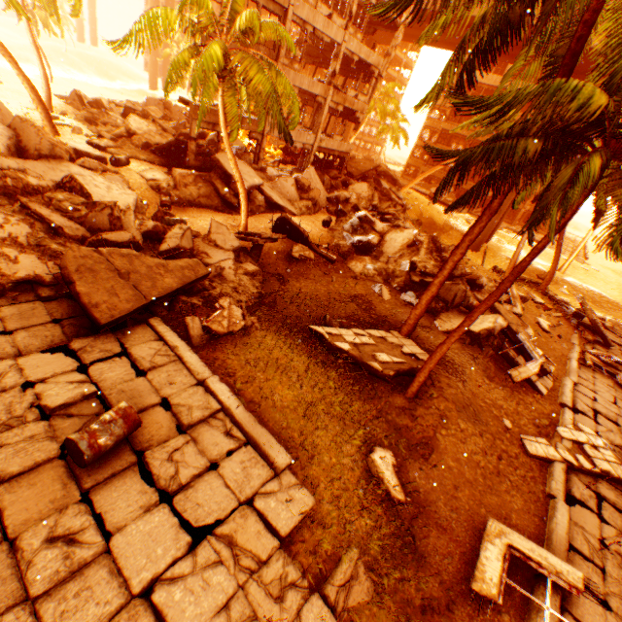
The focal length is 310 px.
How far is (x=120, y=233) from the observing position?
8875mm

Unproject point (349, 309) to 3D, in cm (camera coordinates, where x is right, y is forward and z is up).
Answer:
(160, 1298, 6)

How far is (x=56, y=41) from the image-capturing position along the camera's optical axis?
210ft

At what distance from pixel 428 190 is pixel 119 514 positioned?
49836mm

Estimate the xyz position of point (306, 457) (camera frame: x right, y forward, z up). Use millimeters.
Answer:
(-89, 6340, -2982)

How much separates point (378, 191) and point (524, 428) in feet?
65.7

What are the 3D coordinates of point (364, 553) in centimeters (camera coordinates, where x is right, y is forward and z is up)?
(93, 539, -420)

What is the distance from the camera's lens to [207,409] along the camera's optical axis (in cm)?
631

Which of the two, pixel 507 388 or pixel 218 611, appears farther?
pixel 507 388

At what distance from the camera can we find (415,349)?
1085 cm

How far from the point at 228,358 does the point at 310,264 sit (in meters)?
7.57

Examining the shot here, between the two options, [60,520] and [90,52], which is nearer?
[60,520]

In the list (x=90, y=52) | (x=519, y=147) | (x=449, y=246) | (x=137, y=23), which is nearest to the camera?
(x=519, y=147)

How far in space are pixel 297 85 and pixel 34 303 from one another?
19260mm

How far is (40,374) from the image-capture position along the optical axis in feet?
19.5

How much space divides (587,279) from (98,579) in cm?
4577

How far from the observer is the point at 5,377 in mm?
5680

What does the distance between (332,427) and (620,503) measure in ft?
28.7

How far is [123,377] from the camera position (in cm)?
644

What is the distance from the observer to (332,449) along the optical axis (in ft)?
21.7

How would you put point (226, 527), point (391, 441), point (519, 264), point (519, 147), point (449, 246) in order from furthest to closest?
point (449, 246) → point (391, 441) → point (519, 264) → point (519, 147) → point (226, 527)

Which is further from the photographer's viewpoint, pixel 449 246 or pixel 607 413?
pixel 449 246

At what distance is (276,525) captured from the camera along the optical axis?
5059mm
